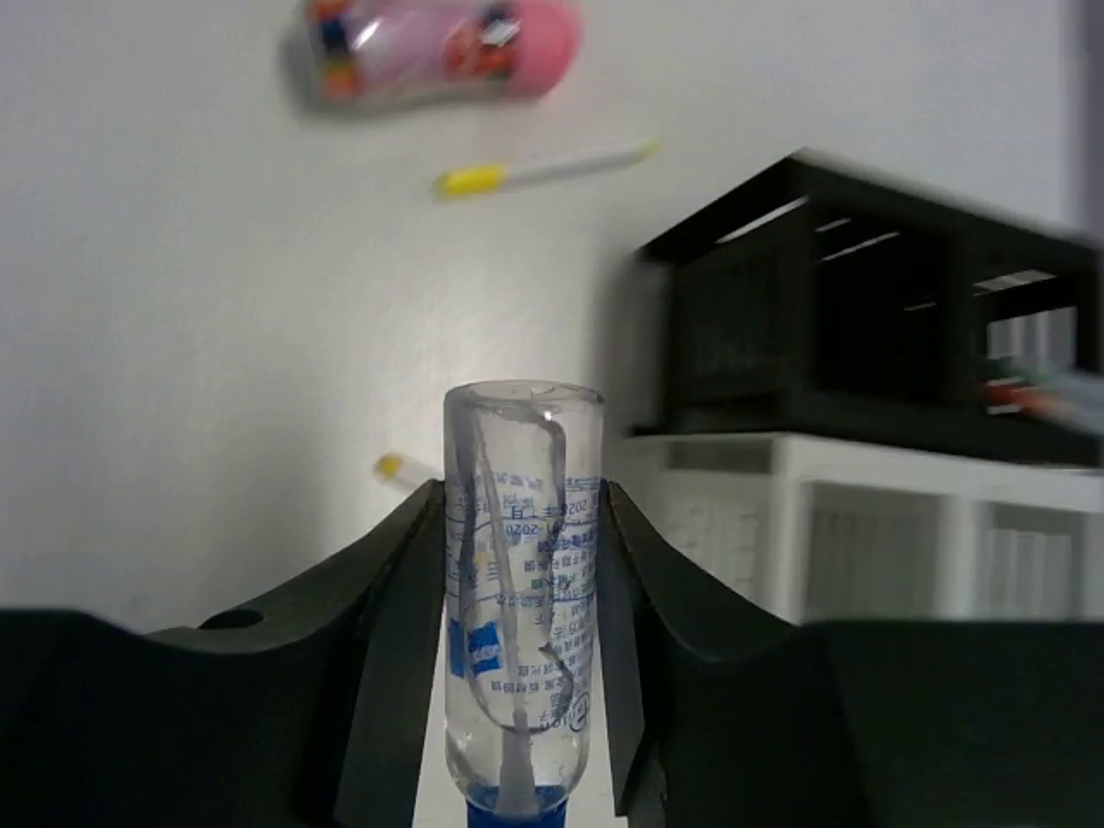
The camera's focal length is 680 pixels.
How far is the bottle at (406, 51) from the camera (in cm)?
32.4
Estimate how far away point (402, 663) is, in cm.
9.8
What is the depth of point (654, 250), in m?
0.371
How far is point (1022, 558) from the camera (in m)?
0.308
